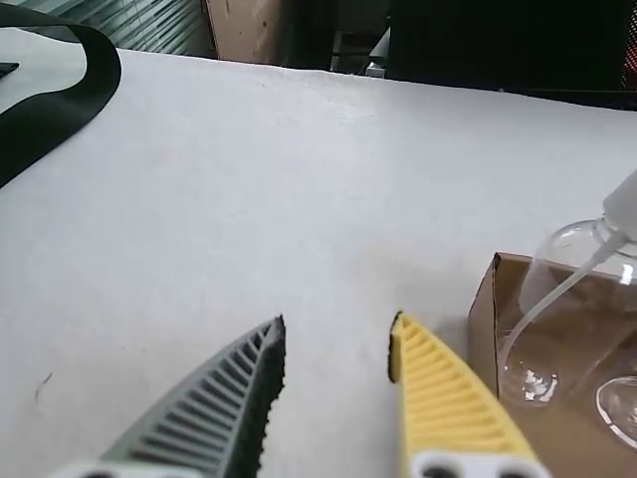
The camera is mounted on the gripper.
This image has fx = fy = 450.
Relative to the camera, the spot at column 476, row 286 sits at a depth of 0.289 metres.
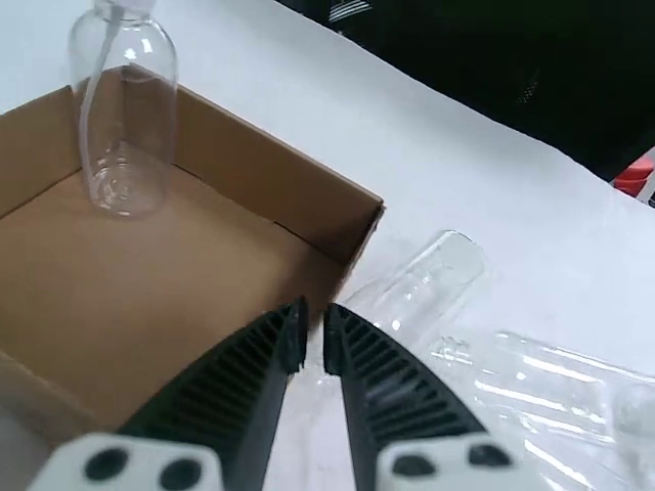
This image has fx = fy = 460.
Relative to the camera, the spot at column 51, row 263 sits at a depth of 0.205 metres.
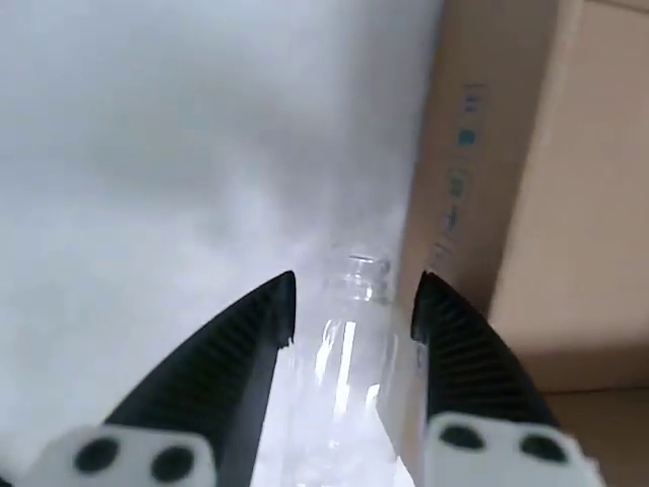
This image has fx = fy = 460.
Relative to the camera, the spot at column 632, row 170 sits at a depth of 0.187 metres.
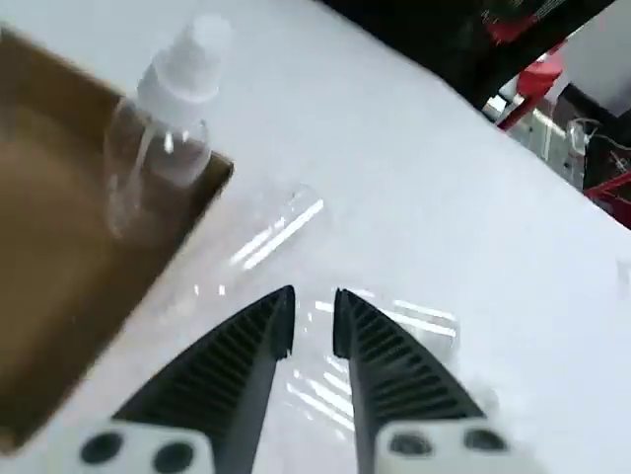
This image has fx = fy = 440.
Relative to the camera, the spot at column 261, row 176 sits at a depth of 0.307 metres.
